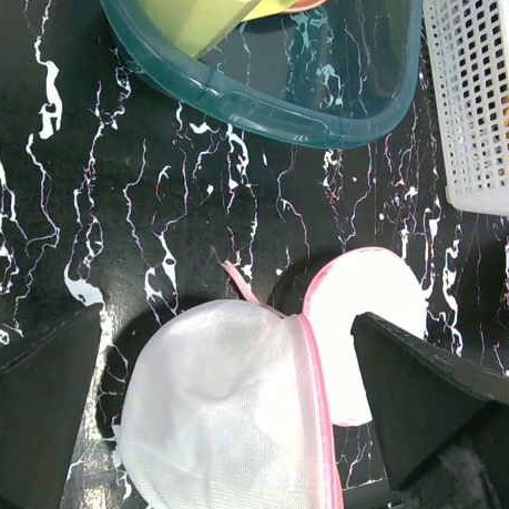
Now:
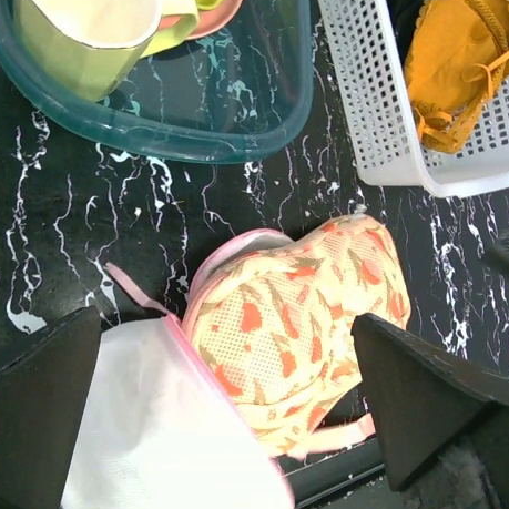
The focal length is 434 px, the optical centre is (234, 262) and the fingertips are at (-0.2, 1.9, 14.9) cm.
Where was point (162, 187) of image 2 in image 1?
[238, 167]
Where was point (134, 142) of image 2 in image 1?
[227, 107]
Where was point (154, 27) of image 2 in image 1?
out of view
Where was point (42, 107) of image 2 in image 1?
[137, 56]
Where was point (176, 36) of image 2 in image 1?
[281, 2]
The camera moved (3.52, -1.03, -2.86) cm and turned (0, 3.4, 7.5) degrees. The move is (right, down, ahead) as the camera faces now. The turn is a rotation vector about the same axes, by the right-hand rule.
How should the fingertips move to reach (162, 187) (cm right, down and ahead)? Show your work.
Same point in image 1: (238, 167)
Lens distortion: small
With the camera's turn undone = (238, 167) rotated by (0, -3.4, -7.5) degrees = (200, 169)
Shift in x = 200 − 162 = 38 px
Pixels from centre = 200 − 234 = -34 px
Depth = (focal length × move right − pixels from centre × move ahead) ÷ shift = (434 × 3.52 − (-34) × (-2.86)) ÷ 38 = (1527.68 − 97.24) ÷ 38 = 1430.44 ÷ 38 = 37.6 cm
Right of the camera = (x − centre x) × depth ÷ focal length = (162 − 234) × 37.6 ÷ 434 = -6.2 cm
Down from the camera = (y − centre y) × depth ÷ focal length = (187 − 262) × 37.6 ÷ 434 = -6.5 cm
From the fingertips = (right, down, depth) − fingertips = (-6.2, -6.5, 37.6) − (-0.2, 1.9, 14.9) = (-6.0, -8.4, 22.7) cm
Between the fingers? no
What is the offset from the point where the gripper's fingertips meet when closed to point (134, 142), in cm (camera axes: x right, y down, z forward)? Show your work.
Same point in image 1: (227, 107)
Lens distortion: small
With the camera's turn undone = (227, 107) rotated by (0, -3.4, -7.5) degrees = (181, 110)
Shift in x = 181 − 134 = 47 px
Pixels from centre = 181 − 234 = -53 px
Depth = (focal length × move right − pixels from centre × move ahead) ÷ shift = (434 × 3.52 − (-53) × (-2.86)) ÷ 47 = (1527.68 − 151.58) ÷ 47 = 1376.1 ÷ 47 = 29.3 cm
Right of the camera = (x − centre x) × depth ÷ focal length = (134 − 234) × 29.3 ÷ 434 = -6.8 cm
Down from the camera = (y − centre y) × depth ÷ focal length = (142 − 262) × 29.3 ÷ 434 = -8.1 cm
From the fingertips = (right, down, depth) − fingertips = (-6.8, -8.1, 29.3) − (-0.2, 1.9, 14.9) = (-6.6, -10.0, 14.4) cm
Between the fingers? no
